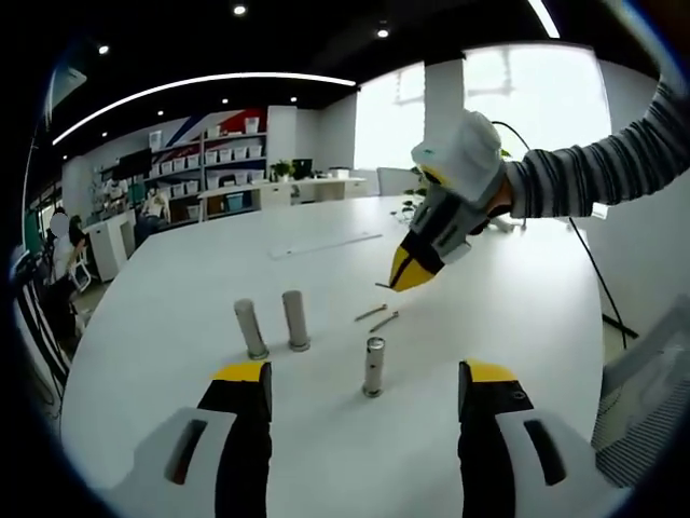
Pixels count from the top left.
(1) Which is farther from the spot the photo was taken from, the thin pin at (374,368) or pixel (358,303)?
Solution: pixel (358,303)
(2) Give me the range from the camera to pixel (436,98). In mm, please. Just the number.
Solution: 2327
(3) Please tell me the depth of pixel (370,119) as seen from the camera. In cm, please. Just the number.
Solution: 371.1
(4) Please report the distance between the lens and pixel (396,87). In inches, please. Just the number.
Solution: 117.9
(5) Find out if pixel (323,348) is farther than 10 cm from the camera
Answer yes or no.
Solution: yes
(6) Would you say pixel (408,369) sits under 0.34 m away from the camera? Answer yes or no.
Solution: yes
